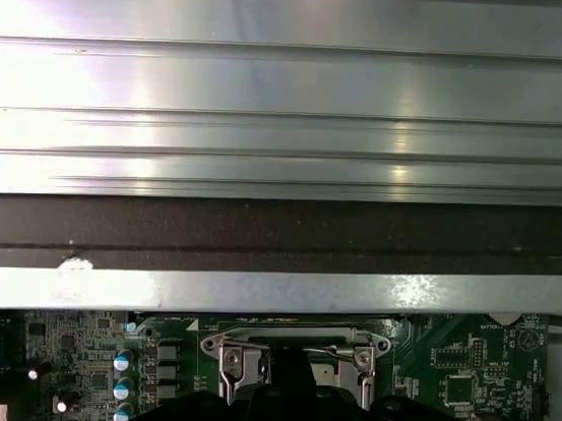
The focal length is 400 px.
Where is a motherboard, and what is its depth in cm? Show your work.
Position in the image: (101, 368)
Edges: (35, 385), (544, 385)
Apparent size = 544 - 35 = 509 px
Actual size: about 28.0 cm
Distance from the camera = focal length * actual size / apparent size = 400 * 28.0 / 509 = 22.0 cm
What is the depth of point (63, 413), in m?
0.212
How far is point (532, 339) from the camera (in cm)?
22.5
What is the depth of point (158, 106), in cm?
23.6
